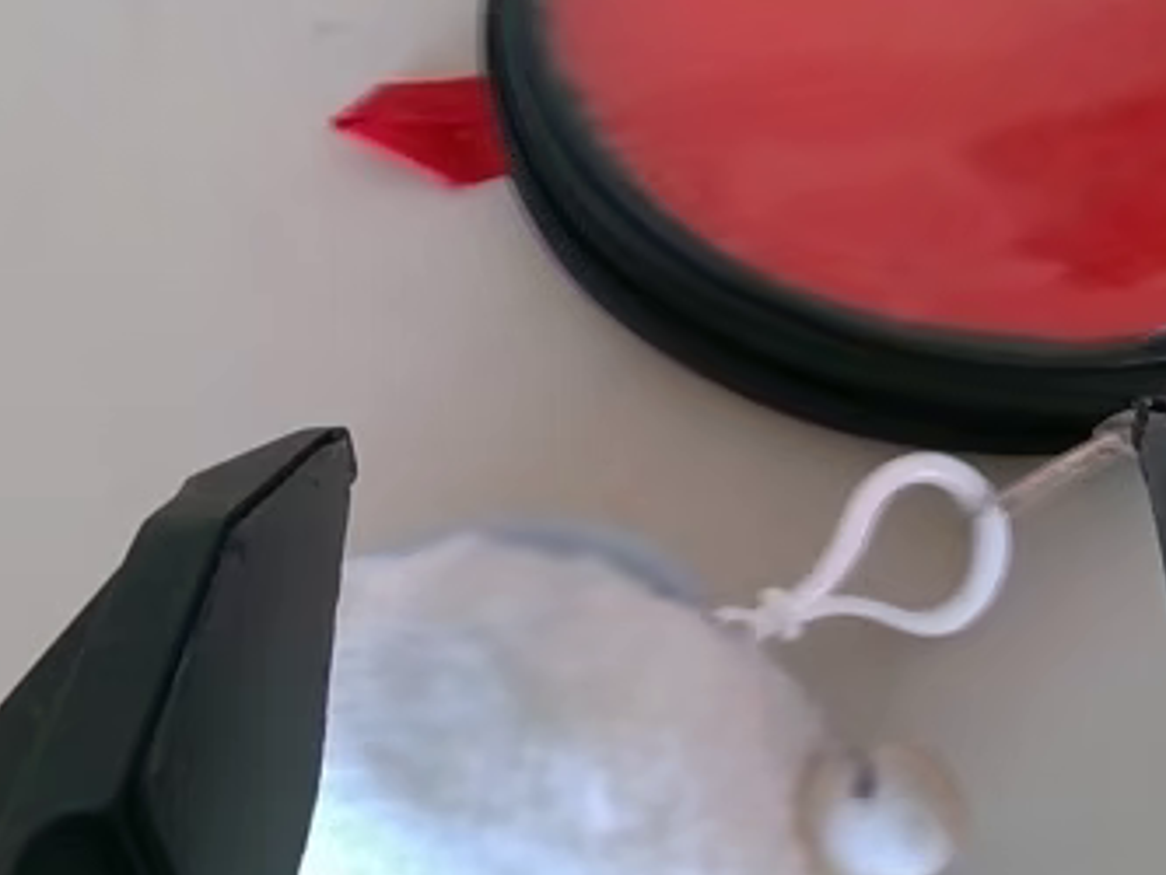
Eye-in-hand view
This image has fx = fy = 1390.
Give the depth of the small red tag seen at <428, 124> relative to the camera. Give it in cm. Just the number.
25.3
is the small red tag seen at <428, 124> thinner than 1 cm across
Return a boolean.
False
